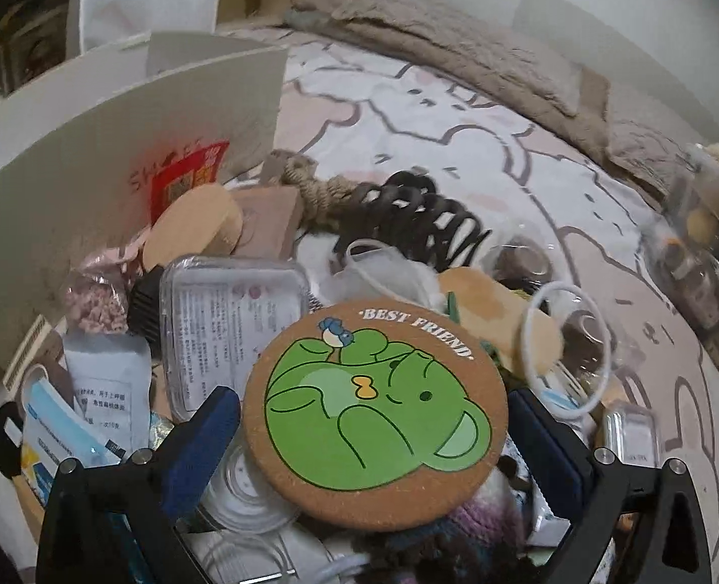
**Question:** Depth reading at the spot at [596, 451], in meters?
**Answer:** 0.058 m

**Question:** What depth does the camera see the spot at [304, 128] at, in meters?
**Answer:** 0.317 m

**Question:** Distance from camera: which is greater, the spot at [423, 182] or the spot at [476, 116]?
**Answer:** the spot at [476, 116]

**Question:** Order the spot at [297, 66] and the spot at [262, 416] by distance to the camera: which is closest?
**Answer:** the spot at [262, 416]

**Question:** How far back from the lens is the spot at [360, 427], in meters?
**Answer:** 0.087 m

